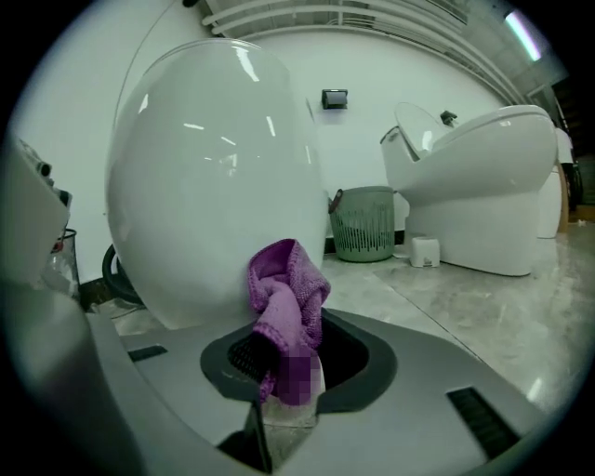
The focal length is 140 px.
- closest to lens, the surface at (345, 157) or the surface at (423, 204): surface at (423, 204)
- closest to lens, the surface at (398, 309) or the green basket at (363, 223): surface at (398, 309)
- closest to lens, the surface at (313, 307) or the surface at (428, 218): surface at (313, 307)
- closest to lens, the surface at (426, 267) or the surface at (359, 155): surface at (426, 267)
